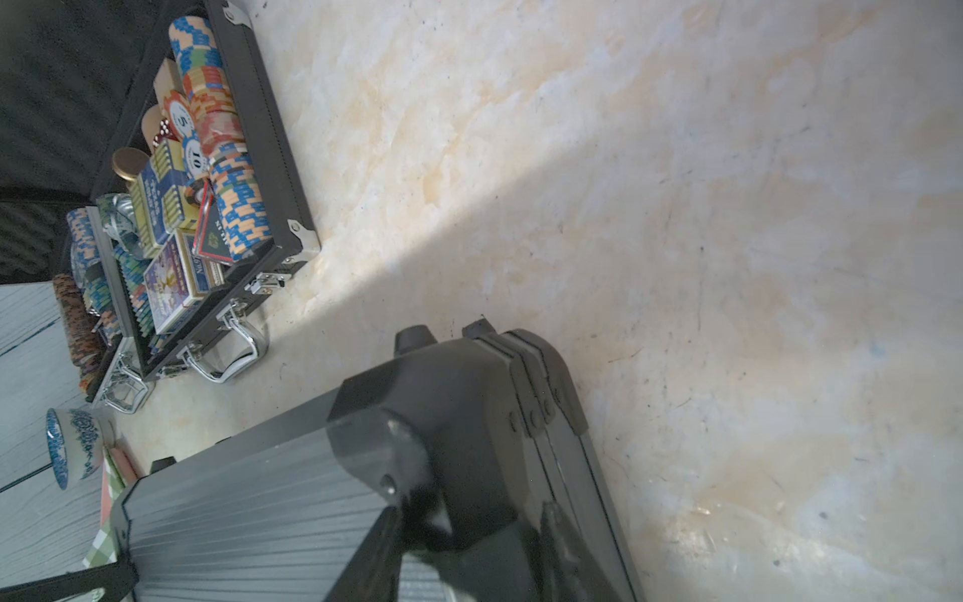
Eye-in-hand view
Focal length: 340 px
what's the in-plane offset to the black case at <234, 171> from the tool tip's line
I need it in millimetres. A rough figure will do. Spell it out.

Left one hundred sixty-nine millimetres and up sixty-four millimetres.

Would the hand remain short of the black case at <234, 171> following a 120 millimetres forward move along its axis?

Yes.

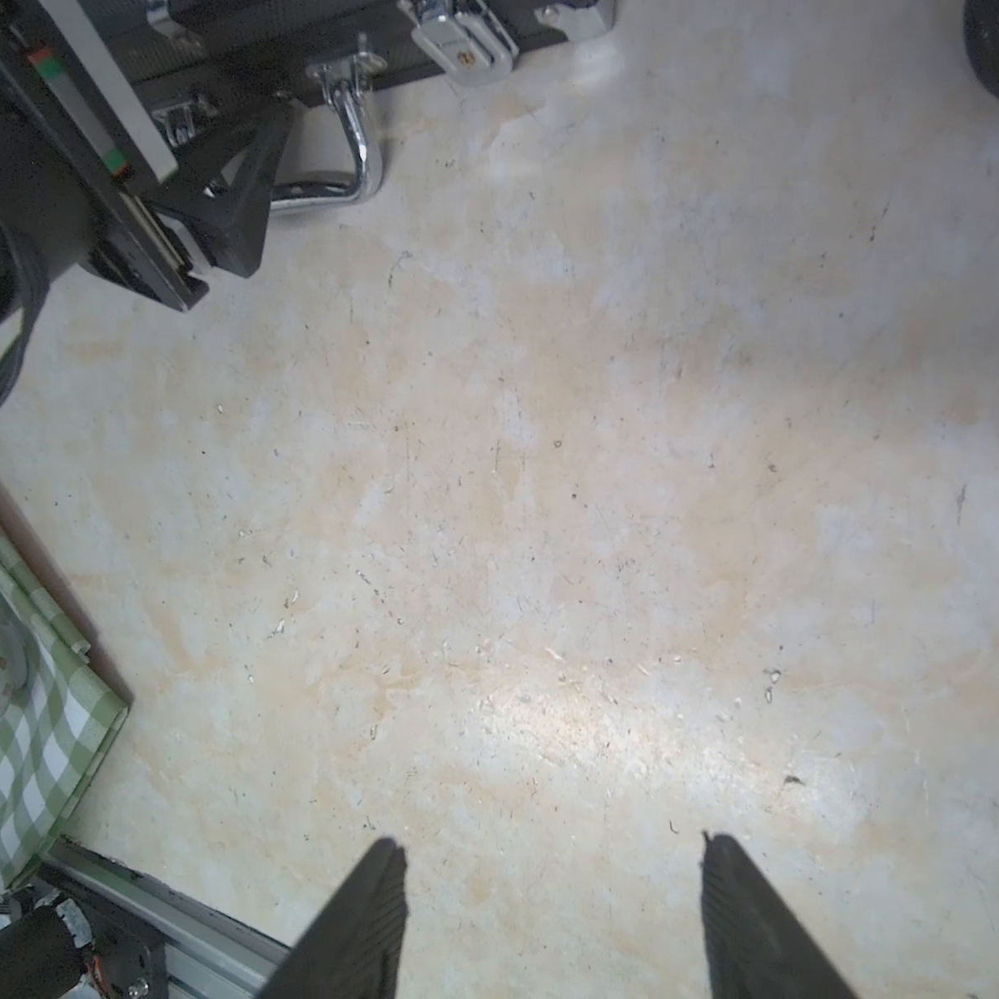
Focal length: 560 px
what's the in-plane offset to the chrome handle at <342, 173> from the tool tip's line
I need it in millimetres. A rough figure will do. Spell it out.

Left ninety-seven millimetres and up one hundred three millimetres.

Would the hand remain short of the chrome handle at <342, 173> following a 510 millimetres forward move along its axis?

No.

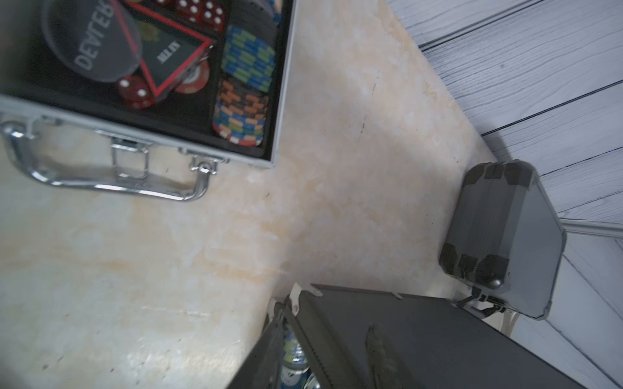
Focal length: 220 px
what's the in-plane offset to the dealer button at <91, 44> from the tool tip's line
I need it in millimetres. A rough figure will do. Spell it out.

Left one hundred forty-four millimetres and up one hundred eight millimetres.

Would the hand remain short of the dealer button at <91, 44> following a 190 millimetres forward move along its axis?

No.

